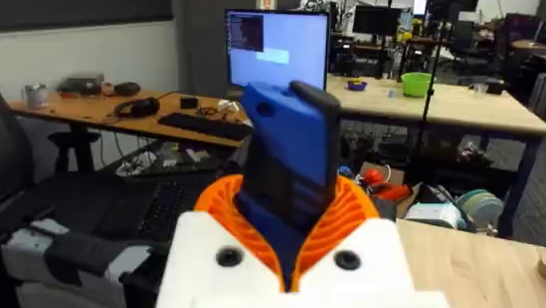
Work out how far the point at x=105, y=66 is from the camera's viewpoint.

Around 2645 millimetres

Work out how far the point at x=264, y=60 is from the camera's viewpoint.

Around 1656 millimetres

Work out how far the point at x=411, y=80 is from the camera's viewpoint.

Around 2520 millimetres

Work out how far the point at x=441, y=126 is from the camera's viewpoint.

Around 2104 millimetres

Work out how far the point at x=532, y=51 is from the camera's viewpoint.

Around 5069 millimetres

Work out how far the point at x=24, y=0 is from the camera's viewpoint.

Around 2033 millimetres

